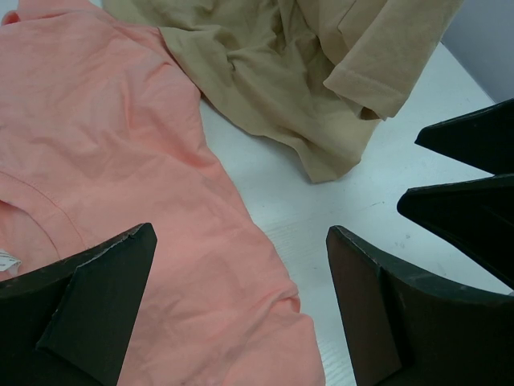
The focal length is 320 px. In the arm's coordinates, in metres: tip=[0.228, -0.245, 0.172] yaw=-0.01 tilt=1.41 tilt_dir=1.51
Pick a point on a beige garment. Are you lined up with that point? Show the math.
Beige garment: pixel (252, 54)
Where the gripper would land if lowered straight down: (198, 294)
Error right in the picture ≈ 0.038 m
Error up in the picture ≈ 0.291 m
Picture right, in the arm's axes = (cos(yaw), sin(yaw)) = (cos(-0.01), sin(-0.01)) = (1.000, -0.010)
Picture up, in the arm's axes = (-sin(yaw), cos(yaw)) = (0.010, 1.000)
Move = error right × picture right + error up × picture up = 0.038 × (1.000, -0.010) + 0.291 × (0.010, 1.000) = (0.041, 0.291) m
New position = tip + move = (0.228, -0.245) + (0.041, 0.291) = (0.269, 0.046) m
Length of the move = √(0.041² + 0.291²) = 0.294 m
Lined up (within 0.02 m)? 0.294 ≥ 0.02, so no
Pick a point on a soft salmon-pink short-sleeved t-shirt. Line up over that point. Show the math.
Soft salmon-pink short-sleeved t-shirt: pixel (106, 154)
Where the gripper would land if lowered straight down: (198, 294)
Error right in the picture ≈ -0.097 m
Error up in the picture ≈ 0.118 m
Picture right, in the arm's axes = (cos(yaw), sin(yaw)) = (cos(-0.01), sin(-0.01)) = (1.000, -0.010)
Picture up, in the arm's axes = (-sin(yaw), cos(yaw)) = (0.010, 1.000)
Move = error right × picture right + error up × picture up = -0.097 × (1.000, -0.010) + 0.118 × (0.010, 1.000) = (-0.096, 0.119) m
New position = tip + move = (0.228, -0.245) + (-0.096, 0.119) = (0.132, -0.126) m
Length of the move = √((-0.096)² + 0.119²) = 0.153 m
Lined up before the move (within 0.02 m)? 0.153 ≥ 0.02, so no
